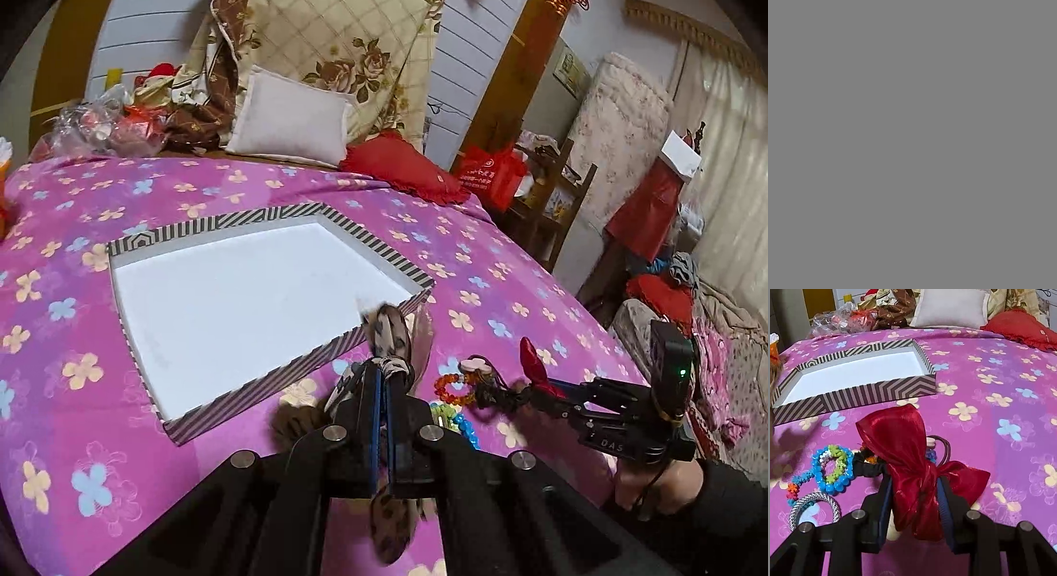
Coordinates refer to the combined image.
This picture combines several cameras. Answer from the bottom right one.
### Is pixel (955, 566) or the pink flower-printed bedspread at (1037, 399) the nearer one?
pixel (955, 566)

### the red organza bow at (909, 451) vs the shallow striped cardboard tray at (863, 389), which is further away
the shallow striped cardboard tray

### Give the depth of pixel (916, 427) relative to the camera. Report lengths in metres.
0.125m

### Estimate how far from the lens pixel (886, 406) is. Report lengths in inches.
10.5in

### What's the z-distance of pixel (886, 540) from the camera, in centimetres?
13.1cm

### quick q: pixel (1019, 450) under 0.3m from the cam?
yes

